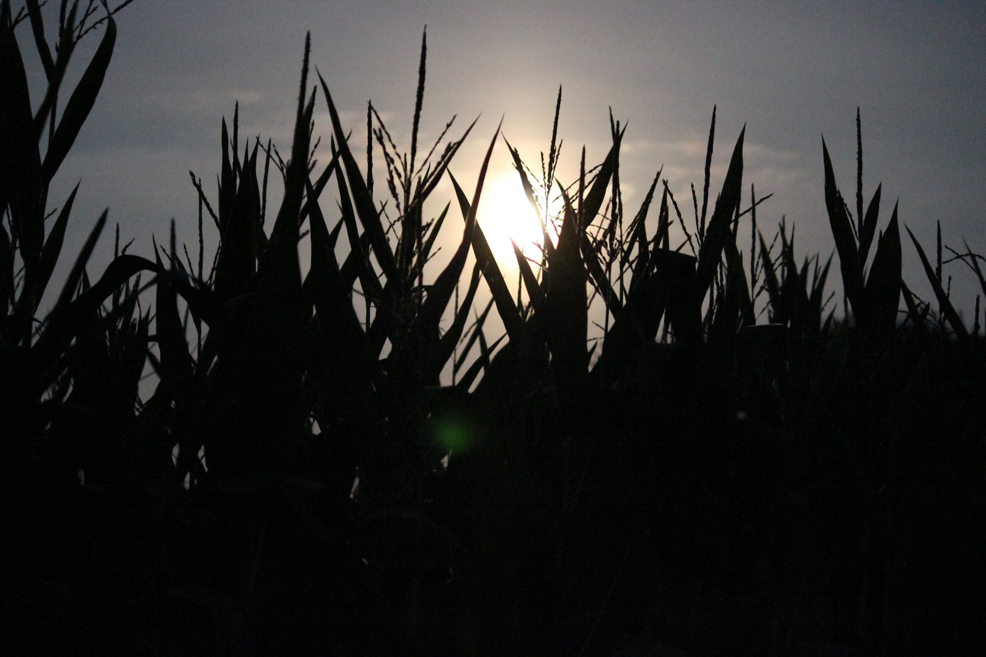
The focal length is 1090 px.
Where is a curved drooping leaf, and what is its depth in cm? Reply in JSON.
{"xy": [456, 261], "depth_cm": 190.3}
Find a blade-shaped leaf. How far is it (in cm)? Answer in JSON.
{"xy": [362, 195], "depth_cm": 198.2}
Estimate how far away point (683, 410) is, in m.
1.93
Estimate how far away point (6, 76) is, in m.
2.04
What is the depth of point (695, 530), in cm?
196.8
